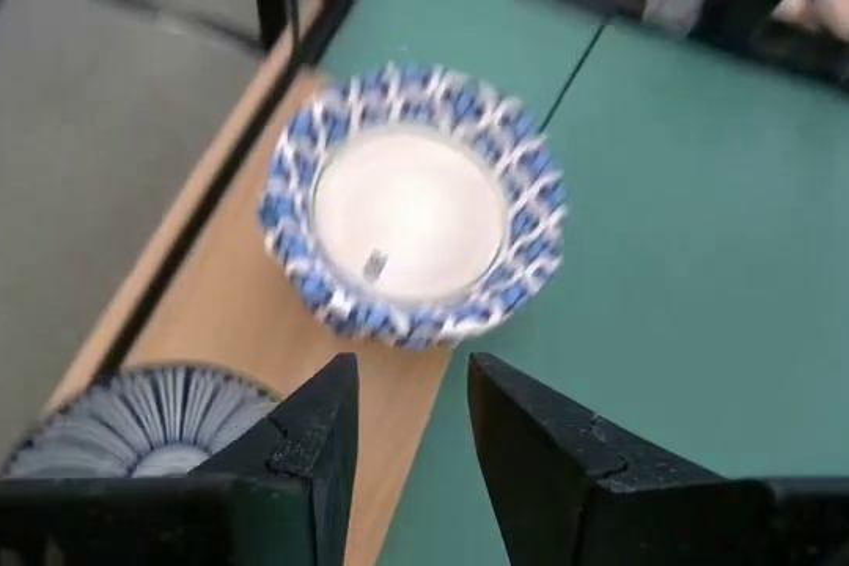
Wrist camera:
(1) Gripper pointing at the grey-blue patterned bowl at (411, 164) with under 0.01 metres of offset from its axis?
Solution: Nope
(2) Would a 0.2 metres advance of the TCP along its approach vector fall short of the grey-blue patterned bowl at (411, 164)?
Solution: Yep
